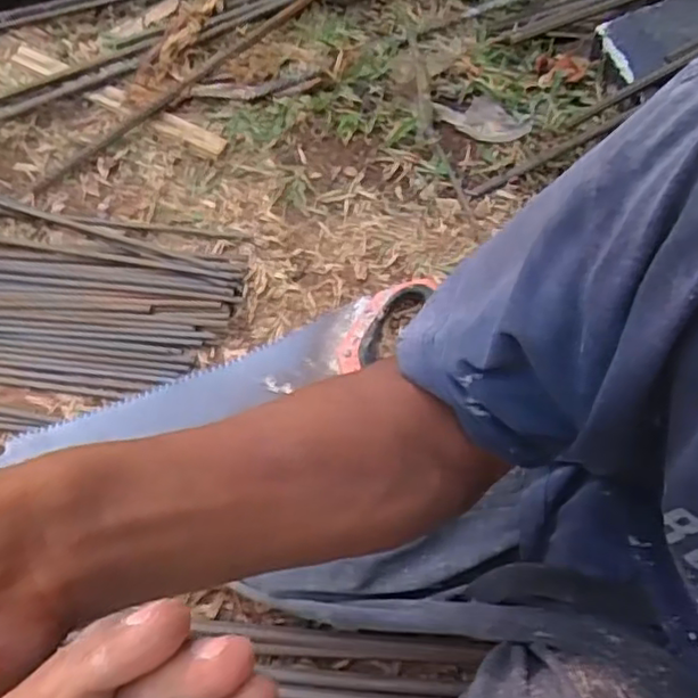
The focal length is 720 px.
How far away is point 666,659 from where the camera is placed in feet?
1.25

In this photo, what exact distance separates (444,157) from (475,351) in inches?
24.35

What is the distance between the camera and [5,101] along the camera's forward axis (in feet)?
3.05

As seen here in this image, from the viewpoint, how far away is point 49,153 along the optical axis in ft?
2.98

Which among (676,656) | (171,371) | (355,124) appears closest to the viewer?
(676,656)

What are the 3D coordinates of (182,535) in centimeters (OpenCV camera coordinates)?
(-5.5, 6.2, 24.5)

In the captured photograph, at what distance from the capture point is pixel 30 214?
0.87 m

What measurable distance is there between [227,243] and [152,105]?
0.685 ft

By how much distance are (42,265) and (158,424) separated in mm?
243

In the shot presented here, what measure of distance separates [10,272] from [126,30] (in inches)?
15.18

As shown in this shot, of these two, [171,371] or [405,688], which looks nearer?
[405,688]

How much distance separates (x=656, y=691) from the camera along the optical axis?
1.123 feet

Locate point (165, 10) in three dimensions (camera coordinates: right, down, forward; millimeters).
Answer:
(-245, -457, 991)

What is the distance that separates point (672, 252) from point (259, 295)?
0.63m

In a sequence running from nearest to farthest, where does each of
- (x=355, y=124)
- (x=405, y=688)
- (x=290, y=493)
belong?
(x=290, y=493) → (x=405, y=688) → (x=355, y=124)

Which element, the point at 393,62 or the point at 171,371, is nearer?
the point at 171,371

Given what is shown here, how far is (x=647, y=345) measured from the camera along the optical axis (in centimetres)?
23.3

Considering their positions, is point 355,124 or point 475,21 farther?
point 475,21

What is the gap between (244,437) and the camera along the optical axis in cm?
27.5

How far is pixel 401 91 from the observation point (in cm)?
88.9

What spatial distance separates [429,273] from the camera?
2.624ft

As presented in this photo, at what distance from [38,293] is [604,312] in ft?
2.36

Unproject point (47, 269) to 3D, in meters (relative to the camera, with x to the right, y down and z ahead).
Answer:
(-0.335, -0.089, 0.834)
